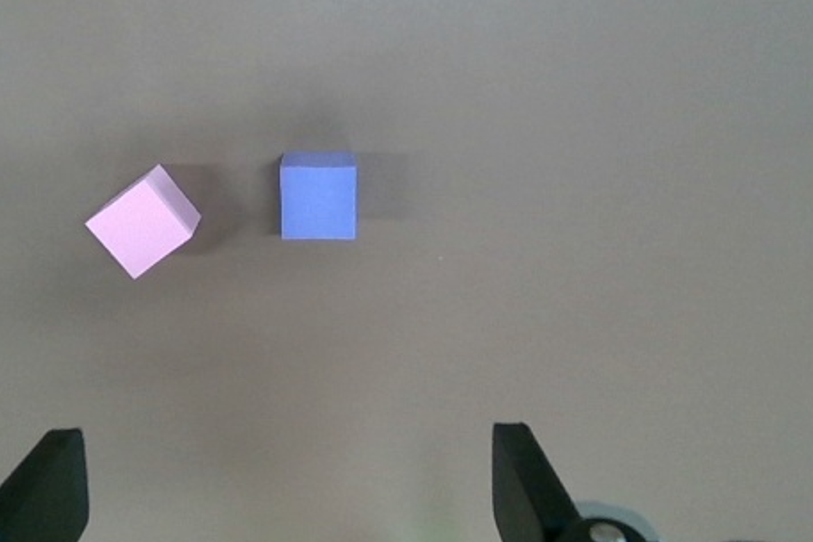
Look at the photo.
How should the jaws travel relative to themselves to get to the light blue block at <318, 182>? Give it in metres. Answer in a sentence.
From the current fingertip position, the light blue block at <318, 182> is reached by moving 0.001 m right, 0.018 m up and 0.385 m forward.
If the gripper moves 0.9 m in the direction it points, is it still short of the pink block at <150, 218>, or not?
No
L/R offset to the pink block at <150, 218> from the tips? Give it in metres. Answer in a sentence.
To line the gripper up with the pink block at <150, 218>, it needs to move 0.131 m left.
